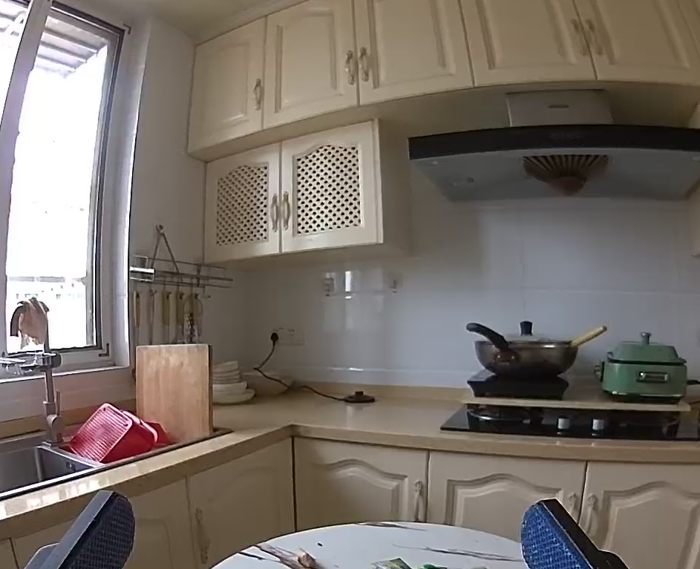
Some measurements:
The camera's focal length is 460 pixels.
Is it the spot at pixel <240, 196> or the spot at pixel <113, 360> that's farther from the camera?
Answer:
spot at pixel <240, 196>
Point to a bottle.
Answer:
not in view
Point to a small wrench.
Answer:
small wrench not visible
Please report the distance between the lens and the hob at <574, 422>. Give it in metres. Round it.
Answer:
1.1
